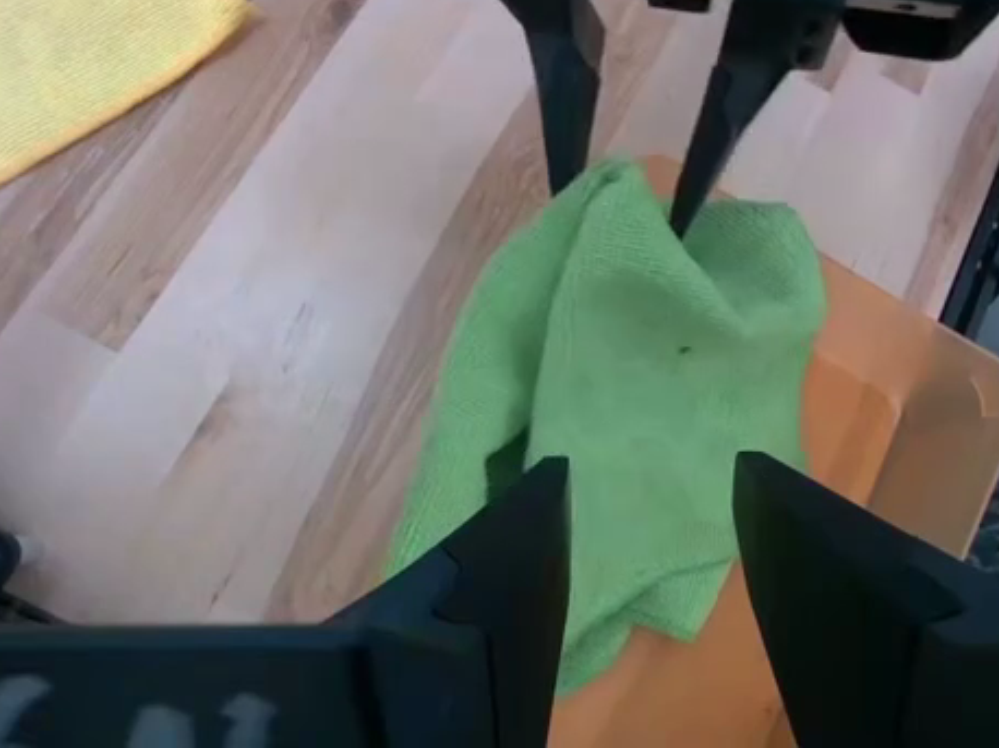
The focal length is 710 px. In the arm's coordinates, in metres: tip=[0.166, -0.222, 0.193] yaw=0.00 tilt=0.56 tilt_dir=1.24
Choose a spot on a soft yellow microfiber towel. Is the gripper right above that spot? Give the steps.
Soft yellow microfiber towel: pixel (27, 46)
Spot straight below the gripper: (517, 489)
Offset right in the image ≈ -0.215 m
Offset up in the image ≈ 0.191 m
Image right, in the arm's axes = (cos(yaw), sin(yaw)) = (cos(0.00), sin(0.00)) = (1.000, 0.000)
Image up, in the arm's axes = (-sin(yaw), cos(yaw)) = (0.000, 1.000)
Move = offset right · image right + offset up · image up = -0.215 · (1.000, 0.000) + 0.191 · (0.000, 1.000) = (-0.215, 0.191) m
Target = tip + move = (0.166, -0.222) + (-0.215, 0.191) = (-0.049, -0.031) m
Distance to move = √((-0.215)² + 0.191²) = 0.288 m
Lined up (within 0.02 m)? 0.288 ≥ 0.02, so no
